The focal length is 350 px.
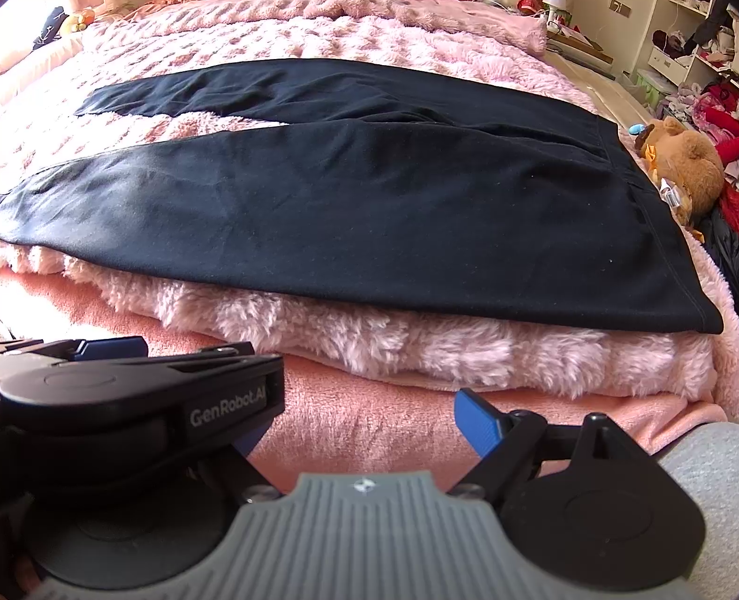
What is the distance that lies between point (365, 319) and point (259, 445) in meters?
0.13

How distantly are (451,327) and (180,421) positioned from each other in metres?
0.19

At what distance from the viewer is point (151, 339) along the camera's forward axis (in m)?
0.26

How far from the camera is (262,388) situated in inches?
4.48

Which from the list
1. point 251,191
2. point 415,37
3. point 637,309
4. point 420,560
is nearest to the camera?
point 420,560

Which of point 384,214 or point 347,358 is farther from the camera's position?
point 384,214

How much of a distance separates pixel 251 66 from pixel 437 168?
0.45 m

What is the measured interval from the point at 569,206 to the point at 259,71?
0.52 meters

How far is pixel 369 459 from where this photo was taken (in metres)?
0.23

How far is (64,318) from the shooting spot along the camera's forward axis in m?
0.27

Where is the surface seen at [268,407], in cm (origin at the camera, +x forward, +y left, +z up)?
(11.7, 3.6, -3.8)

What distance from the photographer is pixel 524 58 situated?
0.58 metres

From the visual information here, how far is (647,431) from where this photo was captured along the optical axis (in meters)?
0.21

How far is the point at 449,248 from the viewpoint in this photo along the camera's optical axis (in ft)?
0.85

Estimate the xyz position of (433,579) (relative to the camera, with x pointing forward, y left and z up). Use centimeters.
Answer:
(3.6, -0.9, -3.7)

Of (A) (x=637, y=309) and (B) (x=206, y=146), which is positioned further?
(B) (x=206, y=146)

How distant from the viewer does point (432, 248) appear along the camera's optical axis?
0.26m
